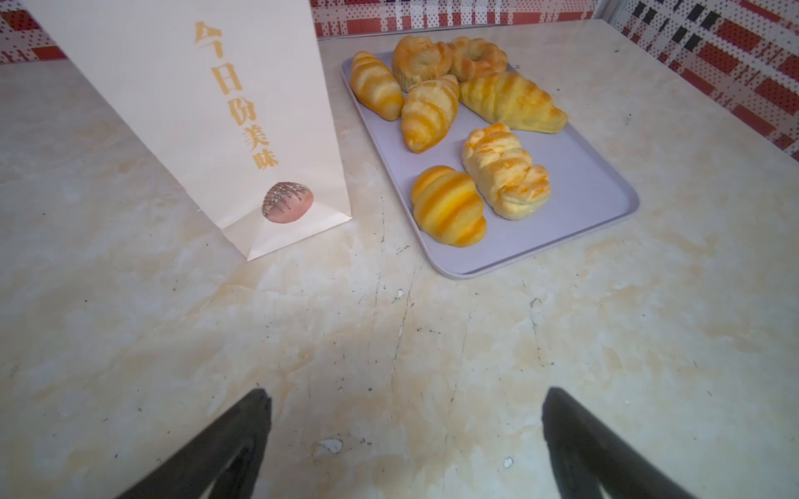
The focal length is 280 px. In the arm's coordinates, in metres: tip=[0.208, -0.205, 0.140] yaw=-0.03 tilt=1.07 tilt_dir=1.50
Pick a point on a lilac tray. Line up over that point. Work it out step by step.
Lilac tray: at (596, 190)
Going straight down, the gripper lands at: (390, 432)
Error right in the image ≈ 0.244 m
Error up in the image ≈ 0.229 m
Image right, in the arm's axes = (cos(yaw), sin(yaw)) = (cos(-0.03), sin(-0.03)) = (1.000, -0.030)
Image up, in the arm's axes = (-sin(yaw), cos(yaw)) = (0.030, 1.000)
Move = error right × image right + error up × image up = 0.244 × (1.000, -0.030) + 0.229 × (0.030, 1.000) = (0.251, 0.222) m
Target = tip + move = (0.208, -0.205) + (0.251, 0.222) = (0.459, 0.017) m
Distance to move = √(0.251² + 0.222²) = 0.335 m
Lined up before moving (within 0.02 m)? 0.335 ≥ 0.02, so no
